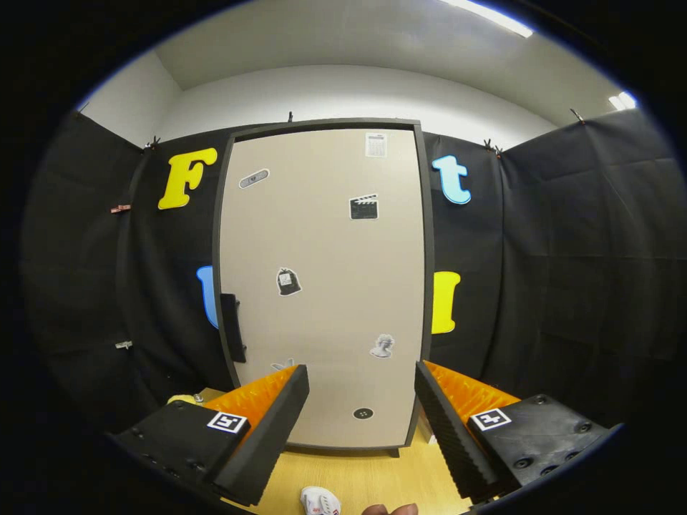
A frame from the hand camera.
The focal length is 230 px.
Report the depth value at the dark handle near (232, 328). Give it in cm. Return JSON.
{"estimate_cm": 35.8}
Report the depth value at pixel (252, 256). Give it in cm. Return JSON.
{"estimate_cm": 36.1}
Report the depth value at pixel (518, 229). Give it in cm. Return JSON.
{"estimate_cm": 73.7}
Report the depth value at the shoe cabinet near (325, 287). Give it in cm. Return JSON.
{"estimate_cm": 35.1}
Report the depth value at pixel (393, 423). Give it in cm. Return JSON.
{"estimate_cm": 35.9}
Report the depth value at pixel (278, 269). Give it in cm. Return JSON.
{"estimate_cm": 35.8}
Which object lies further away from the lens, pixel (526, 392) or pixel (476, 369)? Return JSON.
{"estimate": "pixel (476, 369)"}
